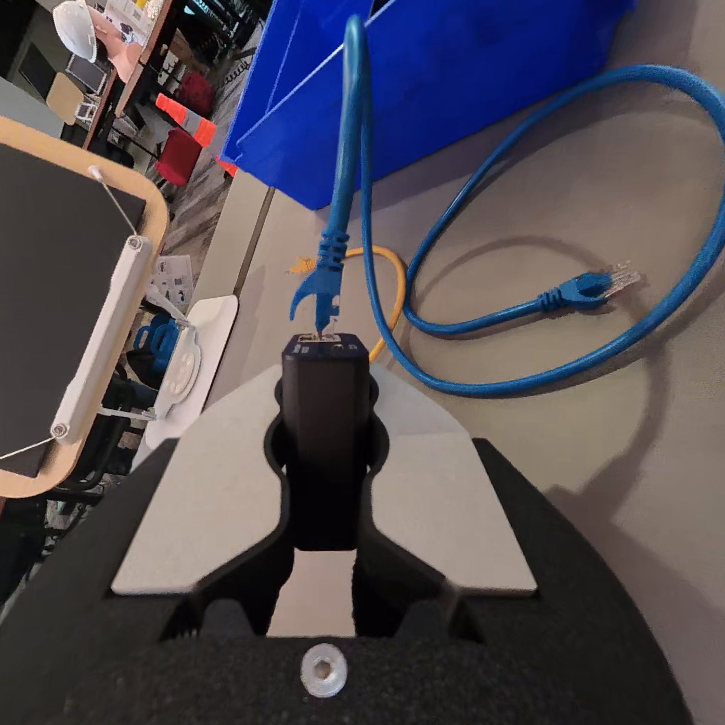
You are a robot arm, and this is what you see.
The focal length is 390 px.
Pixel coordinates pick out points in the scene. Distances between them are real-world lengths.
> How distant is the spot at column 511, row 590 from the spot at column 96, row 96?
My estimate is 4.747 meters.
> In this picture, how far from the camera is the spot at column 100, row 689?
I'd say 0.041 meters.
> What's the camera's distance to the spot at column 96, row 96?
Maybe 3.452 meters.
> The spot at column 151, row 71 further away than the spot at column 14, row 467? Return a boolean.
True
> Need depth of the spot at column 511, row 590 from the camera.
Depth: 0.061 meters.
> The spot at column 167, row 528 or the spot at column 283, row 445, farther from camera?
The spot at column 283, row 445, I'd say.
